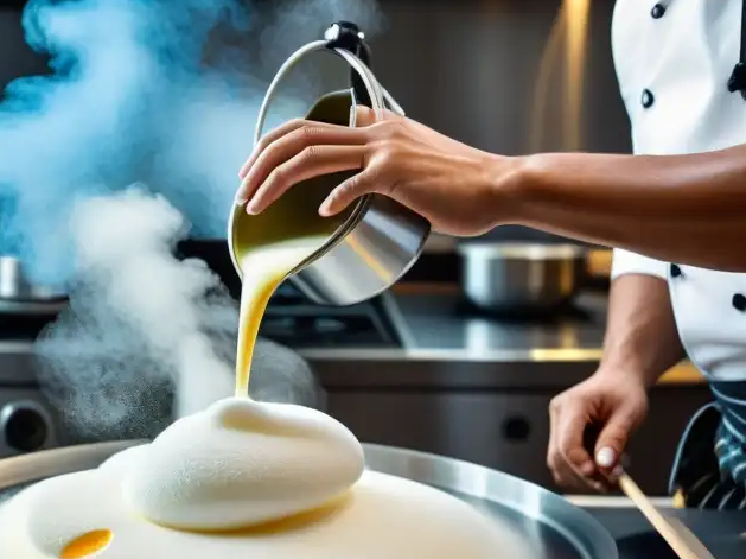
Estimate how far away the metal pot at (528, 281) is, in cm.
295.5
